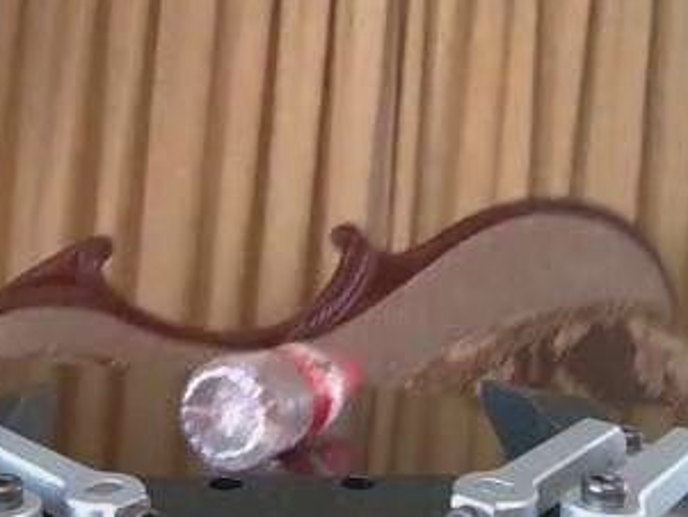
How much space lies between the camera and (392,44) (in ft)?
8.488

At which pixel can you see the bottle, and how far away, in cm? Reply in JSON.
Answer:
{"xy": [266, 401], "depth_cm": 50.6}

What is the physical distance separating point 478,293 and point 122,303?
2.592ft

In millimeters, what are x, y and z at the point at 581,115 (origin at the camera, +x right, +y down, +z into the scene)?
(707, -436, 2798)

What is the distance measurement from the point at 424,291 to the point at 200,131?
2.724ft

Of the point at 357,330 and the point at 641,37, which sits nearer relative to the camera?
the point at 357,330

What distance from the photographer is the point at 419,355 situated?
78.91 inches

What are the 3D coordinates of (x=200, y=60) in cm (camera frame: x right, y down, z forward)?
(-40.7, -55.8, 247.8)

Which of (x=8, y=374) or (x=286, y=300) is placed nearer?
(x=8, y=374)

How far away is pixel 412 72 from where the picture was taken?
2642mm

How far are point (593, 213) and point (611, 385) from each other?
1.594 feet

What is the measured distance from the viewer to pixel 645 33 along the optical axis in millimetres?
2820

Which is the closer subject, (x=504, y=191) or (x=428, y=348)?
(x=428, y=348)

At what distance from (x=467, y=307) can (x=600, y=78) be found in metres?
1.109

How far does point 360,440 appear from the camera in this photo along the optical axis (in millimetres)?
614

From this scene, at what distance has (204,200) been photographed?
250.3 cm

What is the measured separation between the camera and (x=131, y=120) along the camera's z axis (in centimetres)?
244.5

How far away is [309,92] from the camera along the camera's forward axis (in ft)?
8.283
